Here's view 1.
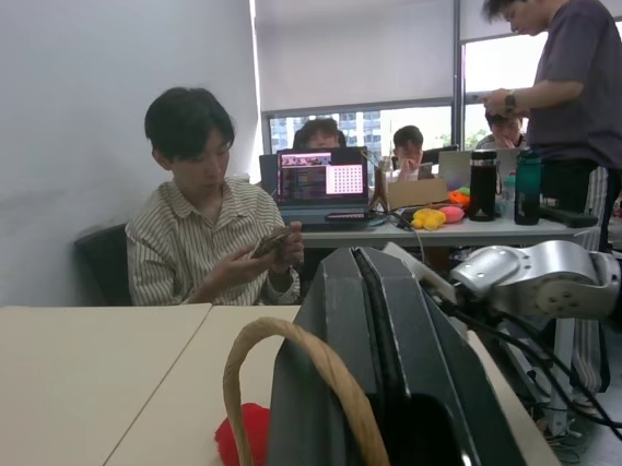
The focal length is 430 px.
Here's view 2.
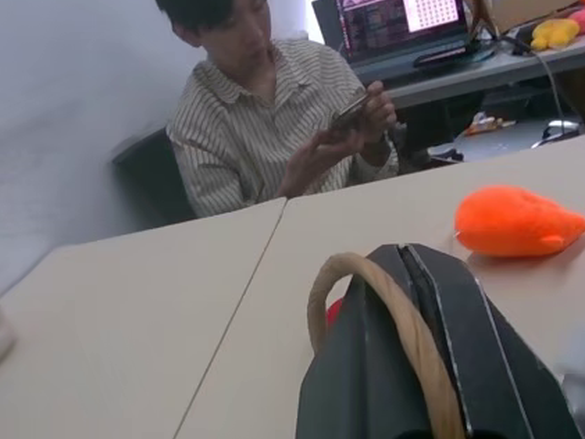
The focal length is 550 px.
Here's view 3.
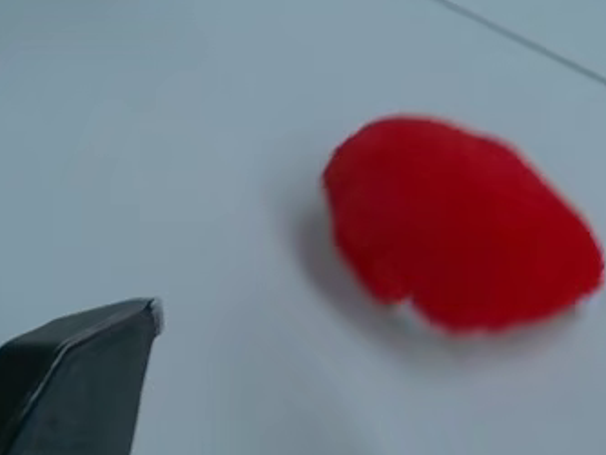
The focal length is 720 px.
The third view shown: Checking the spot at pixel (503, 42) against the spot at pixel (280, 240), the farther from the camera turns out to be the spot at pixel (503, 42).
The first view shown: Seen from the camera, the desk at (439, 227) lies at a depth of 128 cm.
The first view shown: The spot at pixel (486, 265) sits 40 cm from the camera.
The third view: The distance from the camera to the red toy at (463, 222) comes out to 18 cm.
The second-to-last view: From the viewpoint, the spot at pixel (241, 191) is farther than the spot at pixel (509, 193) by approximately 55 cm.
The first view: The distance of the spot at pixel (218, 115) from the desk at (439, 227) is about 72 cm.
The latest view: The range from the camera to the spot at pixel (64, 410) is 7 cm.
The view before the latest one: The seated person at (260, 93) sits 101 cm from the camera.
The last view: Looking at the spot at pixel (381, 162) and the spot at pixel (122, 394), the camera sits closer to the spot at pixel (122, 394).
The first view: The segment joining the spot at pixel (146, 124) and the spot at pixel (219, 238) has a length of 30 cm.
